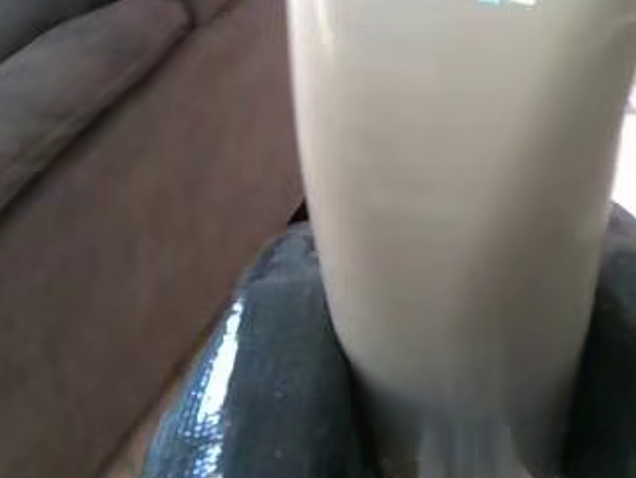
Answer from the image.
camera to the spot at pixel (300, 339) distance pls
In millimeters, please.
65
If I'm looking through this camera, how far away is the spot at pixel (565, 379) (millimeters)?
66
Depth to the spot at pixel (381, 445), please. In millimeters, please.
71
What's the camera depth reading for the spot at pixel (469, 72) (millimeters)?
82
Camera-wise, the spot at pixel (477, 467) or the spot at pixel (72, 353), which is closer?
spot at pixel (477, 467)
For this image, determine the depth of the spot at pixel (337, 327). In millimeters, please.
66
